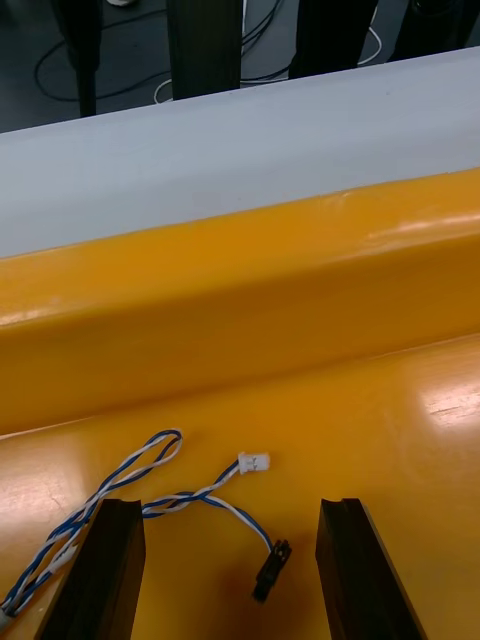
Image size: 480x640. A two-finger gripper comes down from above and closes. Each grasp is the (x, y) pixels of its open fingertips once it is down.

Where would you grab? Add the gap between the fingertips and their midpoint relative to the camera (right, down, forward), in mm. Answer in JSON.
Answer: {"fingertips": [[230, 526], [309, 601]], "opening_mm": 27, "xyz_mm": [10, 66, 106]}

